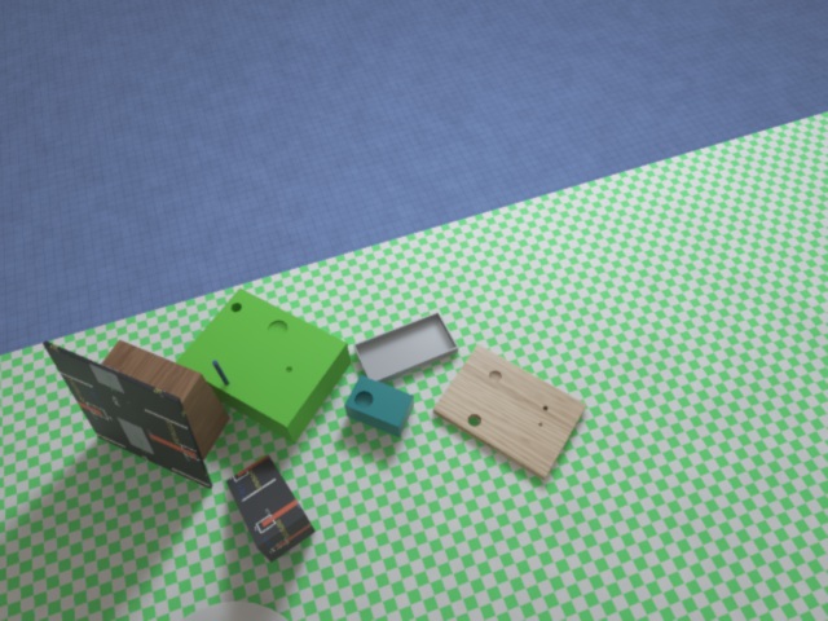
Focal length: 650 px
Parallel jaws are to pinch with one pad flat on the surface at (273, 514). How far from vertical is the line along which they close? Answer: 34°.
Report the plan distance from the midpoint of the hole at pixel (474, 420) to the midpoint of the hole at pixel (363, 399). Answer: 13.7 cm.
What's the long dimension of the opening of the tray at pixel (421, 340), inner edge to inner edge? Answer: 12.2 cm.
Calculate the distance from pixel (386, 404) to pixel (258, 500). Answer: 18.3 cm.
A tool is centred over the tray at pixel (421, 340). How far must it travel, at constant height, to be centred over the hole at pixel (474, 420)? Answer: 13.5 cm.
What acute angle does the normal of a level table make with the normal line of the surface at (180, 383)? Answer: 0°.
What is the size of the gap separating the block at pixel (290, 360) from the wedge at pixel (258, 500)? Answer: 2.6 cm.
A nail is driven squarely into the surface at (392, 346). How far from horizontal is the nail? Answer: 90°.
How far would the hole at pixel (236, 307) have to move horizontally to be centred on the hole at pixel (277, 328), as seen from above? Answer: 6.6 cm.
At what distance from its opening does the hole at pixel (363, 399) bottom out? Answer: 0.9 cm.
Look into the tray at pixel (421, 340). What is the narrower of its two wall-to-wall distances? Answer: 5.8 cm.
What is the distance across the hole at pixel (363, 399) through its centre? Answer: 2.3 cm.
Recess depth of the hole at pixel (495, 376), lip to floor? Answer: 0.5 cm.
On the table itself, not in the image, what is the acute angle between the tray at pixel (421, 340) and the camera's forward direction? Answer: 67°.
